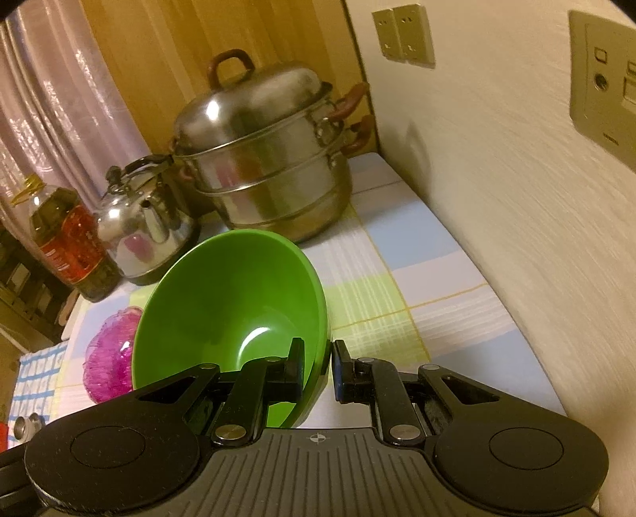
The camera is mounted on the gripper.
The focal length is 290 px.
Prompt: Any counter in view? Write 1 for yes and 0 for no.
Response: 1

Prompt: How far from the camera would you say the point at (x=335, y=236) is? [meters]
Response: Roughly 0.512 meters.

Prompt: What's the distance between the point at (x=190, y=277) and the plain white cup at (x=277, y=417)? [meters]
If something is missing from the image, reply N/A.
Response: N/A

